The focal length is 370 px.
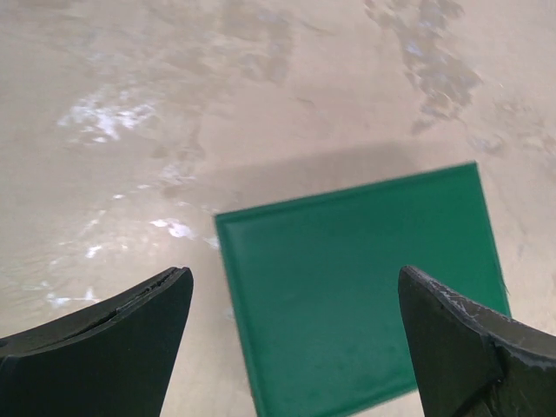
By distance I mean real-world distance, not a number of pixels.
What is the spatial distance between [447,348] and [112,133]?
13.18 inches

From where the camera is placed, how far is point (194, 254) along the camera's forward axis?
350 millimetres

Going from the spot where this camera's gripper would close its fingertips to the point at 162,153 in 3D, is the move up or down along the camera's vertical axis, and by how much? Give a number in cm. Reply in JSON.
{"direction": "up", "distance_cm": 7.7}

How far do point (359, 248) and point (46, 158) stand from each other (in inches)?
10.84

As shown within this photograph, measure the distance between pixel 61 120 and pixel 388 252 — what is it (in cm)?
30.1

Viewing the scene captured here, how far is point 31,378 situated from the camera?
6.7 centimetres

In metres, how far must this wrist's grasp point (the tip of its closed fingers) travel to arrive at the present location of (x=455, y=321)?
0.072

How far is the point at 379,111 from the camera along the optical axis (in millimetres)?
393

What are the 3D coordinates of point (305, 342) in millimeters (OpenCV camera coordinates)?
(20, 98, 271)

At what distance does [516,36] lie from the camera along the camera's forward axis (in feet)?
1.420

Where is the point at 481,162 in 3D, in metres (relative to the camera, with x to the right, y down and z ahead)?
(0.235, -0.053, 0.410)

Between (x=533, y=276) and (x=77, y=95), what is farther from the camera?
(x=533, y=276)

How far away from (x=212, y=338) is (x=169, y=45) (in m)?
0.276

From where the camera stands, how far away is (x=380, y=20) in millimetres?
402

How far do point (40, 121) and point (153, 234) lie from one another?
0.135 metres

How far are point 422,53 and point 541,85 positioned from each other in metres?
0.168

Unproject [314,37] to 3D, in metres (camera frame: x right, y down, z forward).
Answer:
(0.038, -0.178, 0.387)

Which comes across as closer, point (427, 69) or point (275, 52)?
point (275, 52)

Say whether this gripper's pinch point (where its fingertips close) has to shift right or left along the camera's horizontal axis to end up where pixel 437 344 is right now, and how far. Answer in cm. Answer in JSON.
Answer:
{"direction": "right", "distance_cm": 3.8}

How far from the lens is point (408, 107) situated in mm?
400

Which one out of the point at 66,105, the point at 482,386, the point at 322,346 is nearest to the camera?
the point at 482,386

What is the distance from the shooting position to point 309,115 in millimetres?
379

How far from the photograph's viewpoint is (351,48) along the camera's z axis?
39.3 cm

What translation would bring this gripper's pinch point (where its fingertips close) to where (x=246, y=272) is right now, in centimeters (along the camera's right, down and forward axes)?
(-2.9, 1.9, 12.3)

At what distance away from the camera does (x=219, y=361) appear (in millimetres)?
346

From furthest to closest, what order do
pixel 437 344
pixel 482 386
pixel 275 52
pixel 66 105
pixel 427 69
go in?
pixel 427 69, pixel 275 52, pixel 66 105, pixel 437 344, pixel 482 386

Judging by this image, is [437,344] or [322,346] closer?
[437,344]
